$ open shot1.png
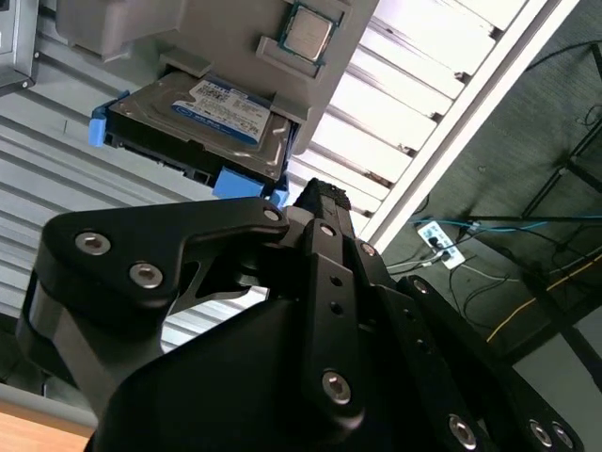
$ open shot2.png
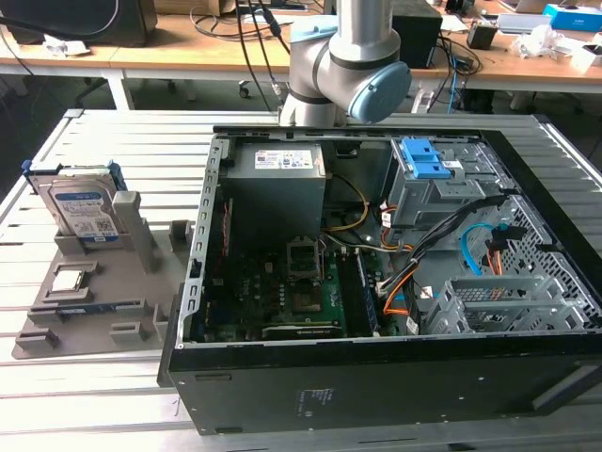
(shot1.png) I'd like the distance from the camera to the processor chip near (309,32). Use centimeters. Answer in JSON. {"estimate_cm": 29.7}
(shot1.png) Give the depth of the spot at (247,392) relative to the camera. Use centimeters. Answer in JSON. {"estimate_cm": 6.3}
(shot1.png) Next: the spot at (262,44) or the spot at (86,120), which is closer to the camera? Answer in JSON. {"estimate": "spot at (262,44)"}
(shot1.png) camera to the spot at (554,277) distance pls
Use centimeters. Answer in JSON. {"estimate_cm": 145.6}
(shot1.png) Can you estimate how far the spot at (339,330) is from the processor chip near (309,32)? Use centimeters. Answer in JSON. {"estimate_cm": 28.1}
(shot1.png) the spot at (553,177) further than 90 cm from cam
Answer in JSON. {"estimate": true}
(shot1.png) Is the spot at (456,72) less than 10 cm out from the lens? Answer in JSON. {"estimate": false}
